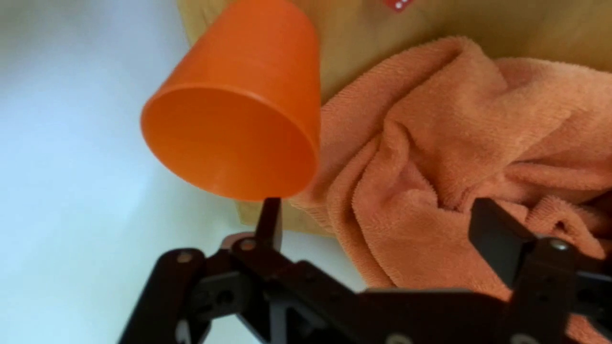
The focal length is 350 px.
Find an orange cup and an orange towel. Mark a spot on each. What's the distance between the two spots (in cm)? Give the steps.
Orange cup: at (230, 118), depth: about 19.1 cm
Orange towel: at (455, 127), depth: about 18.0 cm
Offset across the image: about 11.8 cm
Depth offset = 19.1 - 18.0 = 1.1 cm
Distance = sqrt(offset across the image^2 + depth offset^2) = sqrt(11.8^2 + 1.1^2) = 11.9 cm
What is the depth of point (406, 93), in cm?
20.4
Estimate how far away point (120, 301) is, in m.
0.40
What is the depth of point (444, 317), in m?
0.09
